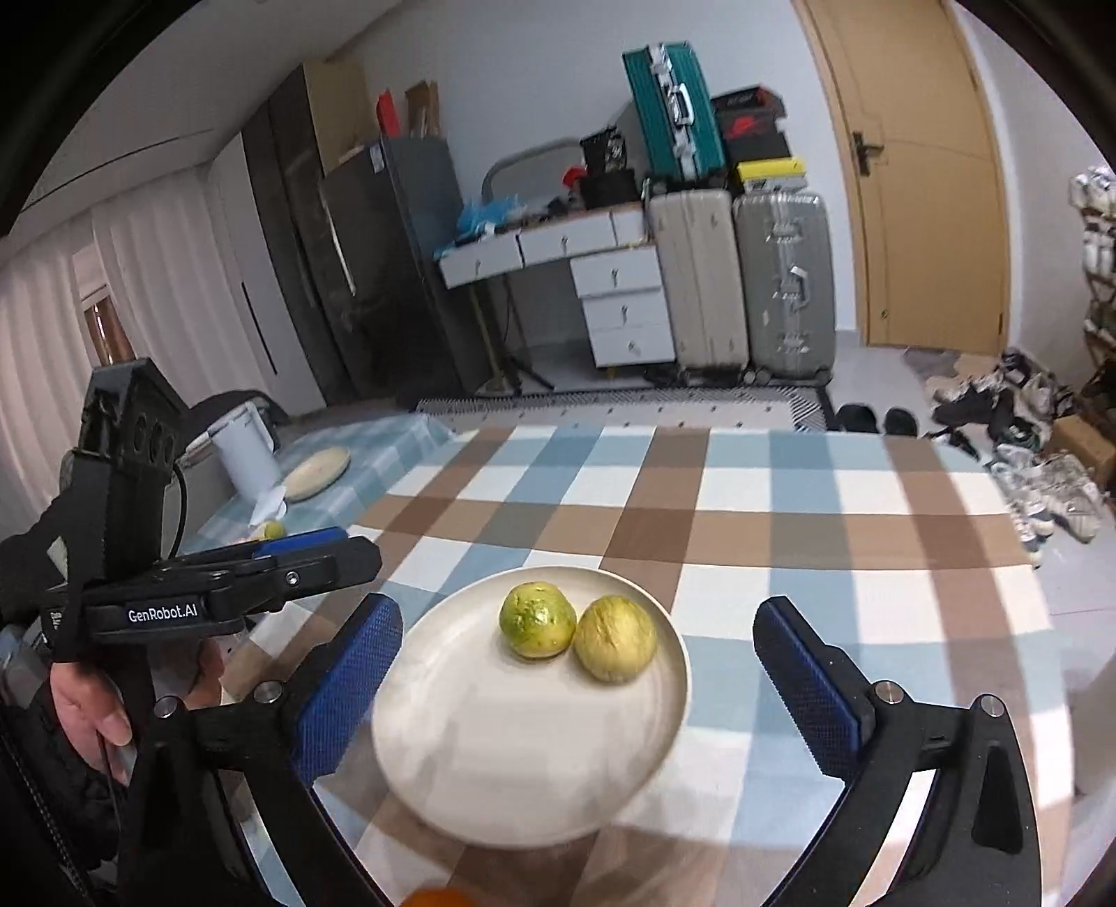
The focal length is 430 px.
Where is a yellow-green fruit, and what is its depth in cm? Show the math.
Pixel: (614, 640)
Endpoints: (585, 668), (644, 610)
Size in the image = √((644 - 585)² + (668 - 610)²) = 83 px
True size ≈ 4.7 cm
Depth = focal length × true size / size in the image = 430 × 4.7 / 83 = 24.3 cm
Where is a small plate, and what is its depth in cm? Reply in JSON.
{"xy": [506, 751], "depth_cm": 21.9}
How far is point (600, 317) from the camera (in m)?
1.75
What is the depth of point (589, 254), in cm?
159.7
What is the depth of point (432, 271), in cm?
189.5
